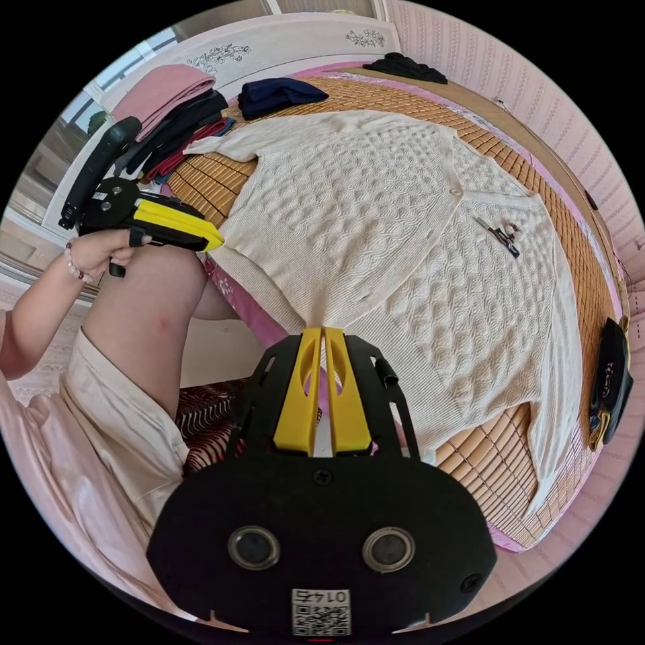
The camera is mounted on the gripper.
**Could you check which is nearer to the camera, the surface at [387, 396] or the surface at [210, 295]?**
Weighing the surface at [387, 396] against the surface at [210, 295] for camera distance, the nearer is the surface at [387, 396].

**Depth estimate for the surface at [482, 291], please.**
In camera coordinates, the surface at [482, 291] has a depth of 19.8 centimetres.

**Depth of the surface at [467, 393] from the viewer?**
In this image, the depth of the surface at [467, 393] is roughly 18.2 centimetres.

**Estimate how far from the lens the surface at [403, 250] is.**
The camera sees the surface at [403, 250] at a depth of 21.5 centimetres.

